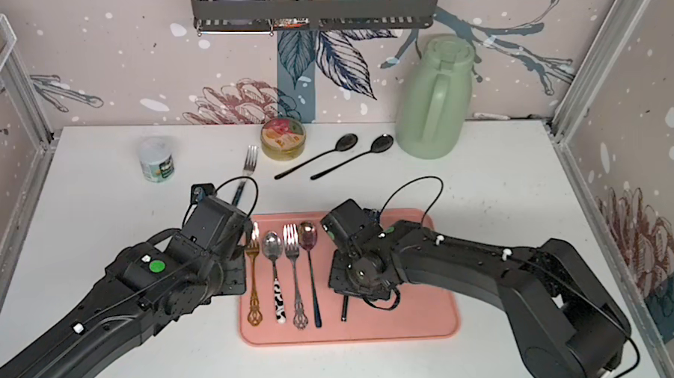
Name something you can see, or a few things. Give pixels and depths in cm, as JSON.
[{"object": "green plastic jug", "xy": [430, 116], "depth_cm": 103.1}, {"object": "yellow round tin", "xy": [283, 139], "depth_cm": 117.0}, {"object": "black spoon near tin", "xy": [348, 140], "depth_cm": 120.3}]
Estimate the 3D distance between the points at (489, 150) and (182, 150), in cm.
68.0
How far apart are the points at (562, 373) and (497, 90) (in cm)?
86.2
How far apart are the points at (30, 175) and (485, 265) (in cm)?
101.4
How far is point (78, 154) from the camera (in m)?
1.22
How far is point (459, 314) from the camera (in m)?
0.95
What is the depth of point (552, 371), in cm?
52.2
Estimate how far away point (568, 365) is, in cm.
50.1
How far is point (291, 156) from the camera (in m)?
1.18
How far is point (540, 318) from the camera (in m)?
0.51
